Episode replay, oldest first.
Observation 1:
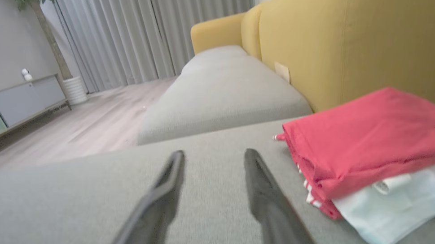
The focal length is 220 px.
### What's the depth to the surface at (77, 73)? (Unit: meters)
3.80 meters

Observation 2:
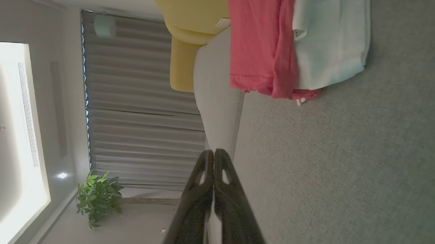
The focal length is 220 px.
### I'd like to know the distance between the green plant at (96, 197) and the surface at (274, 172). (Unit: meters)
3.74 meters

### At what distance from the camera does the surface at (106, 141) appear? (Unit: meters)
3.96 meters

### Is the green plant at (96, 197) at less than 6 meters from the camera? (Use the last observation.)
yes

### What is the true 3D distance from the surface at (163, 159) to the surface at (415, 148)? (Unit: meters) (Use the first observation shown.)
0.33 meters

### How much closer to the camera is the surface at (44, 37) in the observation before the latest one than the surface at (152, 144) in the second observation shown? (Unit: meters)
0.89 meters

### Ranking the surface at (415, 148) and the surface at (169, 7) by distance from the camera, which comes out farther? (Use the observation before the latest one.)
the surface at (169, 7)

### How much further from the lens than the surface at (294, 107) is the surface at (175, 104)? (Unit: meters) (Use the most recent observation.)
3.69 meters

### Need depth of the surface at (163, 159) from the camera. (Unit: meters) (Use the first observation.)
0.38 meters

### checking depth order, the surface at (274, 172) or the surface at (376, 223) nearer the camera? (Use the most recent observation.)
the surface at (376, 223)

